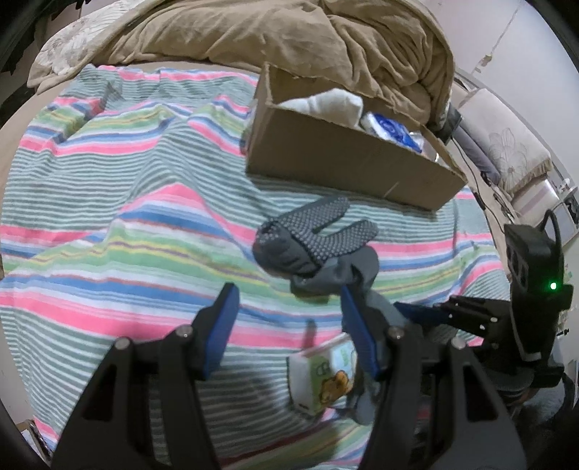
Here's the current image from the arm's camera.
<question>Between the spot at pixel (350, 53) and the spot at pixel (255, 345), which is further from where the shot was taken? Use a full sentence.</question>
<answer>Of the pair the spot at pixel (255, 345) and the spot at pixel (350, 53), the one farther out is the spot at pixel (350, 53).</answer>
<question>Please verify whether the lens is less than 0.05 m from the spot at pixel (301, 363).</question>
<answer>no</answer>
<question>Tell me whether the spot at pixel (422, 163) is closer to the camera than the spot at pixel (248, 98).</question>
<answer>yes</answer>
